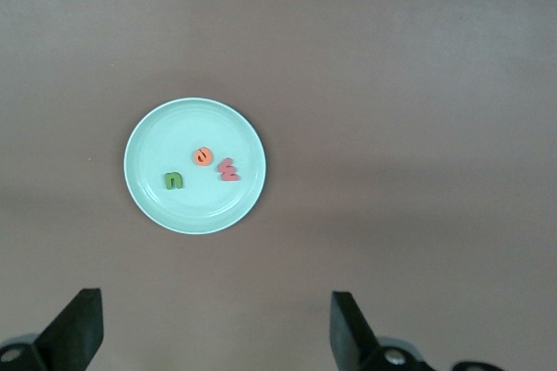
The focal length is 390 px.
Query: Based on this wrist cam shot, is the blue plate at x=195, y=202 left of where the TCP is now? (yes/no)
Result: yes
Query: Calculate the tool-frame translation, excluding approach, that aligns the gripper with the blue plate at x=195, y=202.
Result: left: 60 mm / down: 53 mm
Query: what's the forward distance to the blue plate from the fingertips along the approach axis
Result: ~411 mm
